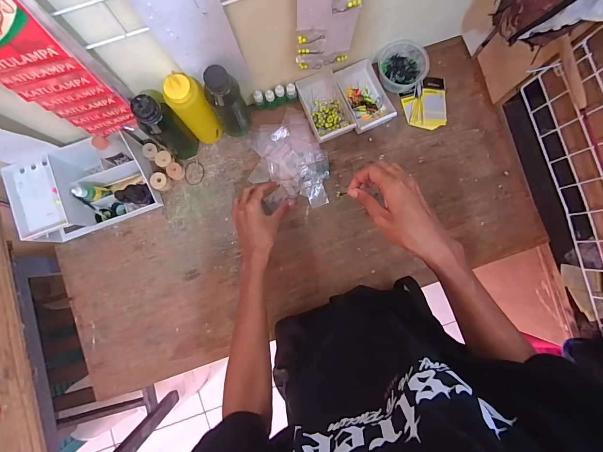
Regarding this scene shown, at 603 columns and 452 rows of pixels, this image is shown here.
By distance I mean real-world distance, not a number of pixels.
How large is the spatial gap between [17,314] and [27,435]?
207 mm

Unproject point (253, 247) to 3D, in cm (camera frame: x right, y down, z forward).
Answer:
(-8.1, 3.6, 54.1)

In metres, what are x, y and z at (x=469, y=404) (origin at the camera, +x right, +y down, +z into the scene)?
(0.131, 0.140, 0.250)

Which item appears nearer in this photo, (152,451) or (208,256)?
(208,256)

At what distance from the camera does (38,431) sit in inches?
22.09

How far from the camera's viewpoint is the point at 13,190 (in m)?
0.591

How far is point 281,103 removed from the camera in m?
0.696

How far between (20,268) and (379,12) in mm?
846

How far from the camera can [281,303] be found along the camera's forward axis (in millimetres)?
668

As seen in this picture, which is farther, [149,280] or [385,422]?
[149,280]

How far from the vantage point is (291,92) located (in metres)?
0.663

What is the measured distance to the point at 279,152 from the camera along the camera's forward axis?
679mm

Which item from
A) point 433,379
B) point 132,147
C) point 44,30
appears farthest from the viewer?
point 132,147

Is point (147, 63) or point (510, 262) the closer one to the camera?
point (147, 63)

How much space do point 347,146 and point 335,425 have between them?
1.756 feet

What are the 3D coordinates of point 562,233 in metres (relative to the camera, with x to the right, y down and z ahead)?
(0.573, 0.017, 0.704)

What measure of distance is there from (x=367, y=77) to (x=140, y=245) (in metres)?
0.603

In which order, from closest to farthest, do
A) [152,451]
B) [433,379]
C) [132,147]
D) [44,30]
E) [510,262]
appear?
[433,379], [44,30], [132,147], [510,262], [152,451]

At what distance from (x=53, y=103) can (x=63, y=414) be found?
1180 millimetres

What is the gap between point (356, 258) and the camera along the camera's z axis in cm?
67.8

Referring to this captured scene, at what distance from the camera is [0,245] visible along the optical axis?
58.9 centimetres

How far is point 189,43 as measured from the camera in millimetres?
456

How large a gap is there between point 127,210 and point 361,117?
530 millimetres
